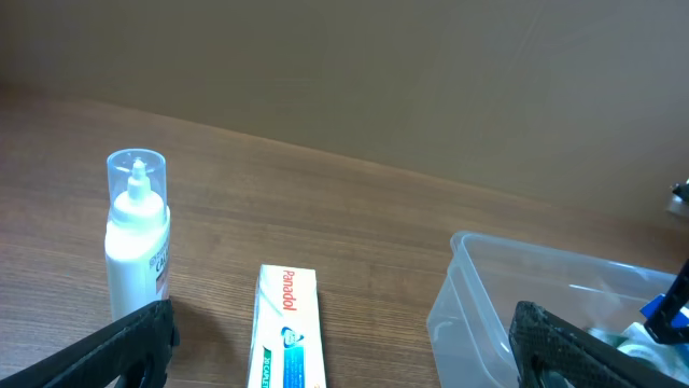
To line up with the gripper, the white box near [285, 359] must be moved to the right in this image.
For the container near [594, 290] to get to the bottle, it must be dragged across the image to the left.
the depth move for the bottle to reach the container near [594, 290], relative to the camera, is farther
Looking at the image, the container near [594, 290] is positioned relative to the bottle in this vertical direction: down.
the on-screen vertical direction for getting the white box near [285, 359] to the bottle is up
